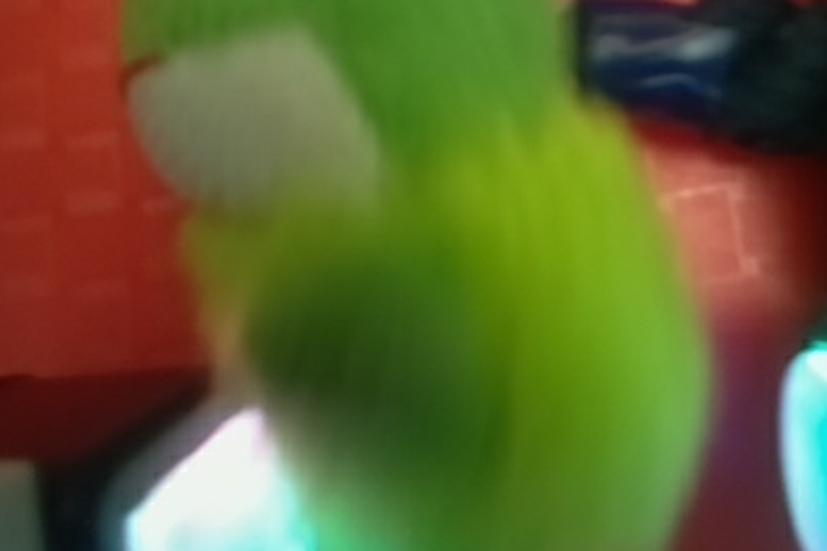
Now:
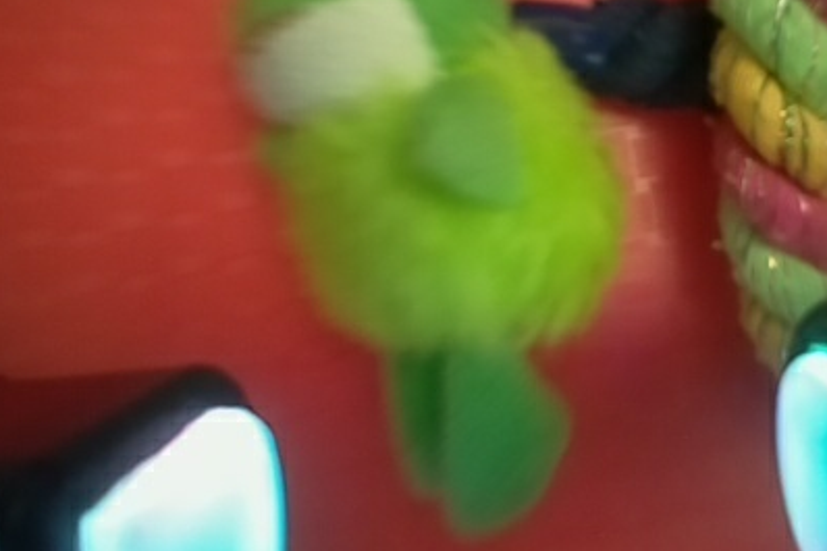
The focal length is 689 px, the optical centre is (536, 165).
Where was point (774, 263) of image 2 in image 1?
moved
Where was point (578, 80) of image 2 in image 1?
moved
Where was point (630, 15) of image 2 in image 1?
moved
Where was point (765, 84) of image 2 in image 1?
moved
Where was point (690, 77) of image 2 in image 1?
moved
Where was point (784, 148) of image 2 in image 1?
moved
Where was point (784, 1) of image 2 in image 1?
moved
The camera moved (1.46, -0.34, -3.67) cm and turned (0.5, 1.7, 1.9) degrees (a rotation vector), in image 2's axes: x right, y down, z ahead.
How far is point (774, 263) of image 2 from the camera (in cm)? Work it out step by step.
Same point in image 1: it moved, so can't triangulate
Depth by eye ≈ 8.1 cm
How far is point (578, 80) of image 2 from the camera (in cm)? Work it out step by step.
Same point in image 1: it moved, so can't triangulate
Depth by eye ≈ 9.2 cm
